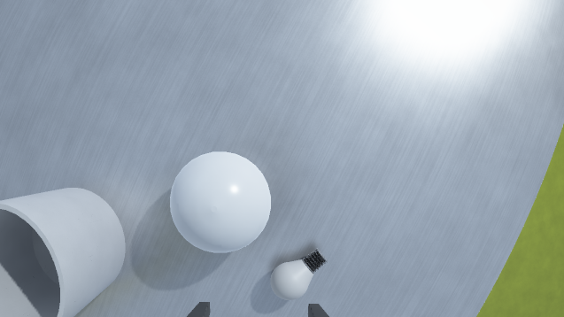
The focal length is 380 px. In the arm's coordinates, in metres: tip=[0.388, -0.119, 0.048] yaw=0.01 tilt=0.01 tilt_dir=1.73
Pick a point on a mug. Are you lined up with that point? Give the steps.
Mug: pixel (24, 268)
Going straight down, the gripper lands at: (260, 240)
Offset right in the image ≈ -0.190 m
Offset up in the image ≈ -0.024 m
Image right, in the arm's axes = (cos(yaw), sin(yaw)) = (cos(0.01), sin(0.01)) = (1.000, 0.010)
Image up, in the arm's axes = (-sin(yaw), cos(yaw)) = (-0.010, 1.000)
Move = offset right * image right + offset up * image up = -0.190 * (1.000, 0.010) + (-0.024) * (-0.010, 1.000) = (-0.190, -0.026) m
Target = tip + move = (0.388, -0.119) + (-0.190, -0.026) = (0.198, -0.145) m
Distance to move = sqrt((-0.190)^2 + (-0.026)^2) = 0.192 m
Lined up (within 0.02 m)? 0.192 >= 0.02, so no
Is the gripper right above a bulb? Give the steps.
Bulb: pixel (296, 275)
Going straight down, the gripper lands at: (260, 240)
Offset right in the image ≈ 0.025 m
Offset up in the image ≈ -0.019 m
Image right, in the arm's axes = (cos(yaw), sin(yaw)) = (cos(0.01), sin(0.01)) = (1.000, 0.010)
Image up, in the arm's axes = (-sin(yaw), cos(yaw)) = (-0.010, 1.000)
Move = offset right * image right + offset up * image up = 0.025 * (1.000, 0.010) + (-0.019) * (-0.010, 1.000) = (0.025, -0.019) m
Target = tip + move = (0.388, -0.119) + (0.025, -0.019) = (0.413, -0.138) m
Distance to move = sqrt(0.025^2 + (-0.019)^2) = 0.031 m
Lined up (within 0.02 m)? 0.031 >= 0.02, so no
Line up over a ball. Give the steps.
Ball: pixel (220, 202)
Going straight down, the gripper lands at: (260, 240)
Offset right in the image ≈ -0.024 m
Offset up in the image ≈ 0.036 m
Image right, in the arm's axes = (cos(yaw), sin(yaw)) = (cos(0.01), sin(0.01)) = (1.000, 0.010)
Image up, in the arm's axes = (-sin(yaw), cos(yaw)) = (-0.010, 1.000)
Move = offset right * image right + offset up * image up = -0.024 * (1.000, 0.010) + 0.036 * (-0.010, 1.000) = (-0.024, 0.036) m
Target = tip + move = (0.388, -0.119) + (-0.024, 0.036) = (0.364, -0.083) m
Distance to move = sqrt((-0.024)^2 + 0.036^2) = 0.043 m
Lined up before the move (within 0.02 m)? 0.043 >= 0.02, so no
